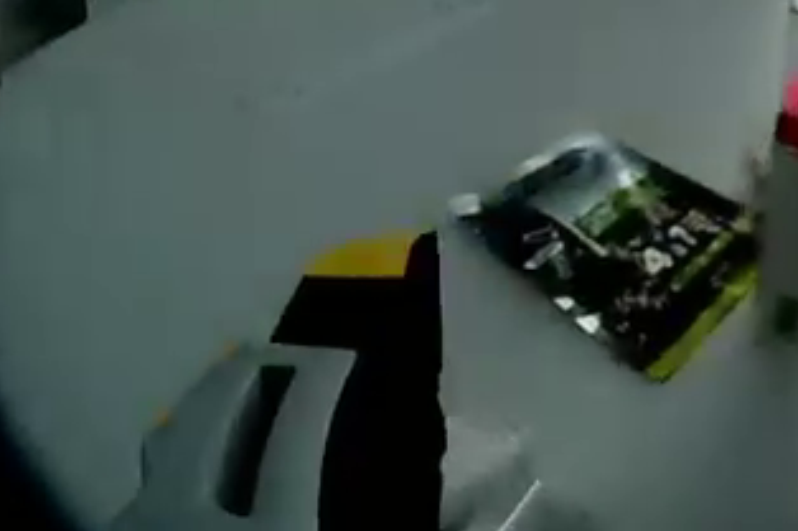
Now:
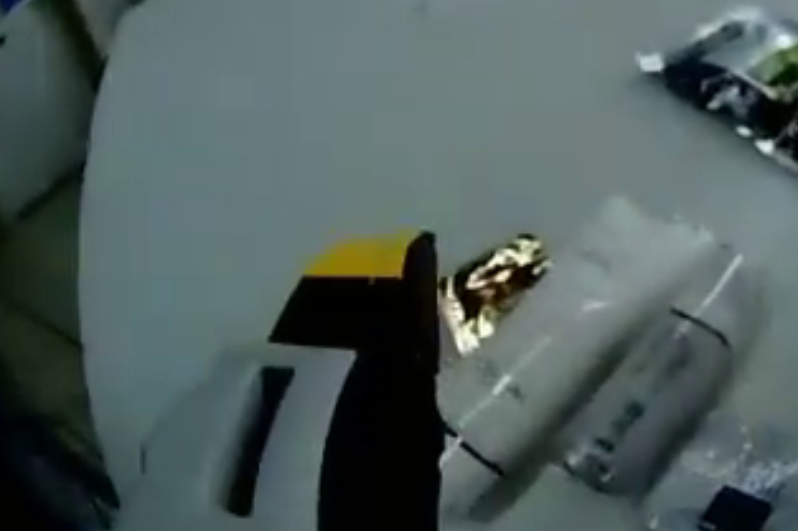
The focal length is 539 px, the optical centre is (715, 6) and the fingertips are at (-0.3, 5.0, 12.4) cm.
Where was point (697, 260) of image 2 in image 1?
[495, 475]
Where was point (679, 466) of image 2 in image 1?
out of view
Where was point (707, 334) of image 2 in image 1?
out of view
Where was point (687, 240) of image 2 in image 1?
[489, 444]
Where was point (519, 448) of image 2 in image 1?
out of view
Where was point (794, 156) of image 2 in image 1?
[626, 337]
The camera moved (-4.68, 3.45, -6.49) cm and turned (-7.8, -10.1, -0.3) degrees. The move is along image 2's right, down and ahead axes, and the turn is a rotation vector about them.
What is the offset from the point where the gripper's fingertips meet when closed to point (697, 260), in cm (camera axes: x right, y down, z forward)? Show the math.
In image 1: (495, 475)
Lens distortion: too large to triangulate
Depth by eye ≈ 22.5 cm
Right of the camera ≈ -0.8 cm
Down from the camera ≈ 11.5 cm
From the fingertips = (right, down, depth) - fingertips = (-0.8, 11.5, 22.5) - (-0.3, 5.0, 12.4) = (-0.5, 6.5, 10.1) cm
Between the fingers? no
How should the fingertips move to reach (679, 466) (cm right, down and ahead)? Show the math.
In image 1: out of view, so can't triangulate
Depth by eye ≈ 15.1 cm
Right of the camera ≈ -1.4 cm
Down from the camera ≈ 17.8 cm
From the fingertips = (right, down, depth) - fingertips = (-1.4, 17.8, 15.1) - (-0.3, 5.0, 12.4) = (-1.1, 12.8, 2.7) cm
Between the fingers? no
